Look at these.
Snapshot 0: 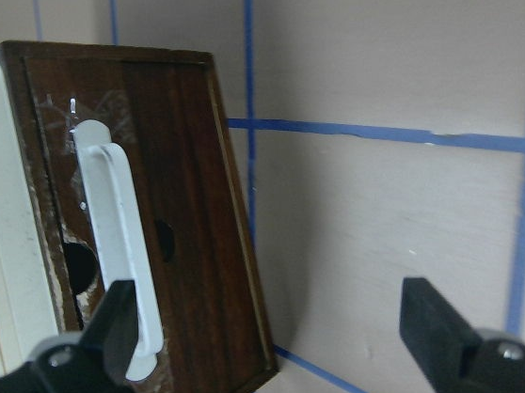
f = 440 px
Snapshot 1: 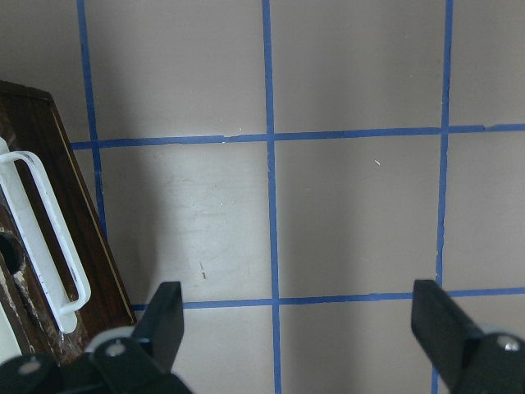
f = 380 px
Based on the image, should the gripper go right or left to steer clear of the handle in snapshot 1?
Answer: right
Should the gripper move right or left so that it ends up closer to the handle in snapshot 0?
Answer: left
